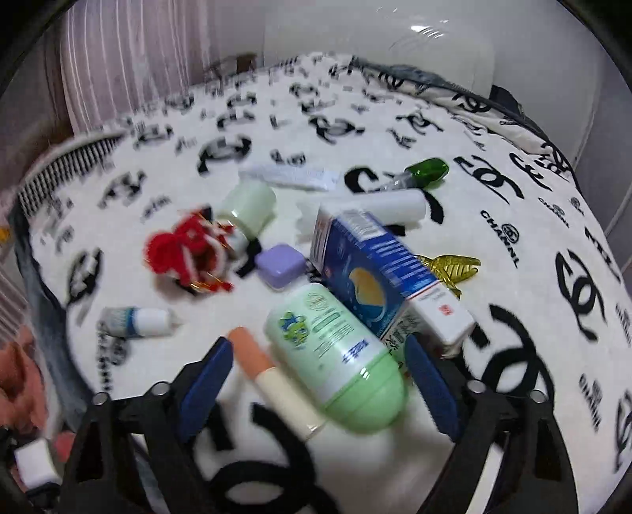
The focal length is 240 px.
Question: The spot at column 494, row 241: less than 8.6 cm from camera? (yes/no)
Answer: no

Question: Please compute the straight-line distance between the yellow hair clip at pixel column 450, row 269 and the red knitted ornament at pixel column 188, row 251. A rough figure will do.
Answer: about 20 cm

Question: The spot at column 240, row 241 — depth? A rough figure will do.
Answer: about 19 cm

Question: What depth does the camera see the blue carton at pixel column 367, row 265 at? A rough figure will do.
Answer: about 13 cm

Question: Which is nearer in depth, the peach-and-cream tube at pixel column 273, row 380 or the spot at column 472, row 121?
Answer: the peach-and-cream tube at pixel column 273, row 380

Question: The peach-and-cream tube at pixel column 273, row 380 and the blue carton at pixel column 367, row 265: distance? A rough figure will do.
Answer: about 9 cm

